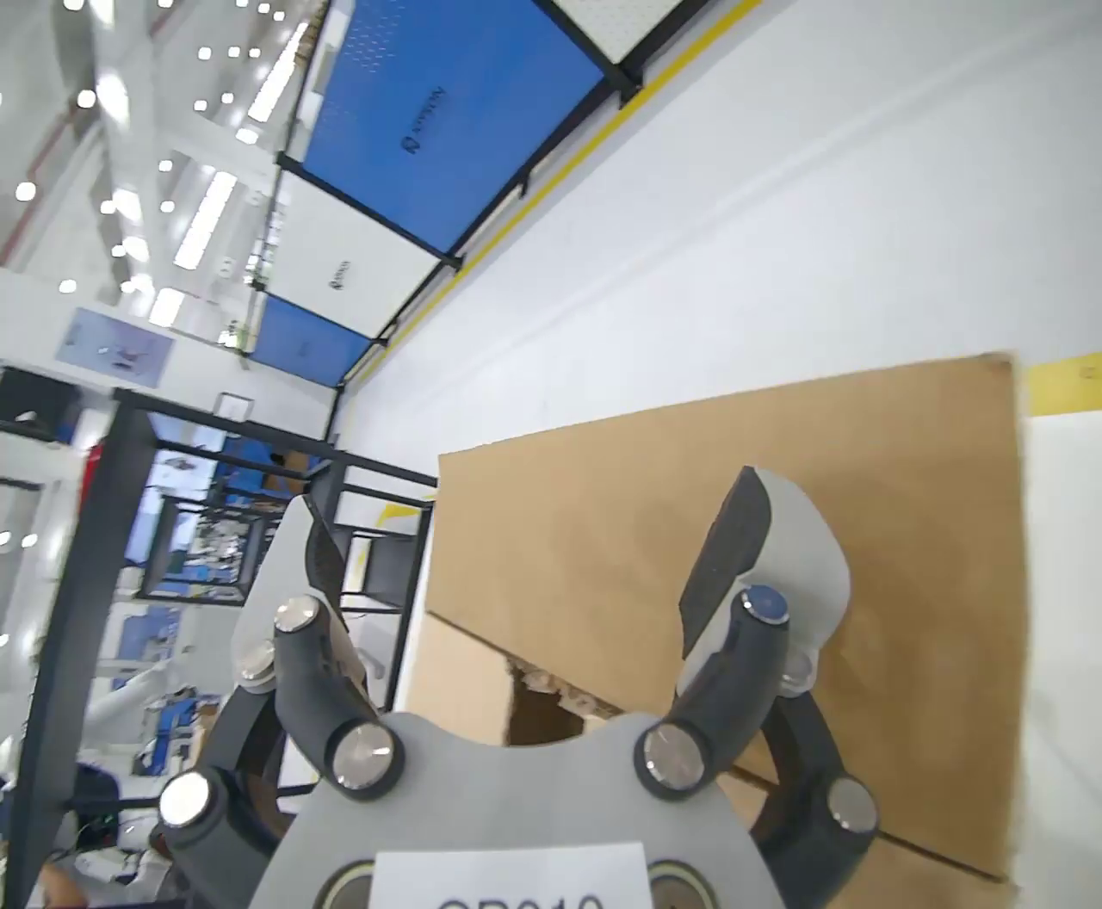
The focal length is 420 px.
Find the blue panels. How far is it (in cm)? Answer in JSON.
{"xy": [448, 121], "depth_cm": 187.5}
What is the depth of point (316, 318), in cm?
308.8
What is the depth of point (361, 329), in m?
3.25
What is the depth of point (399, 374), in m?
2.94
